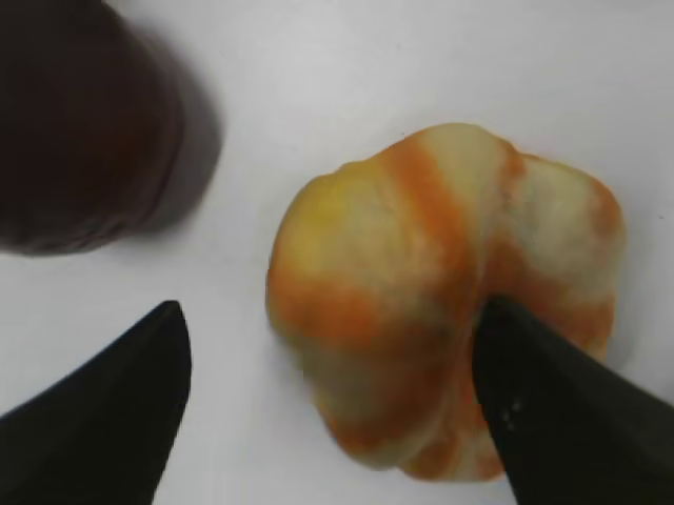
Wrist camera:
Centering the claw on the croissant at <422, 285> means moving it 1.7 cm to the right and 2.3 cm up.
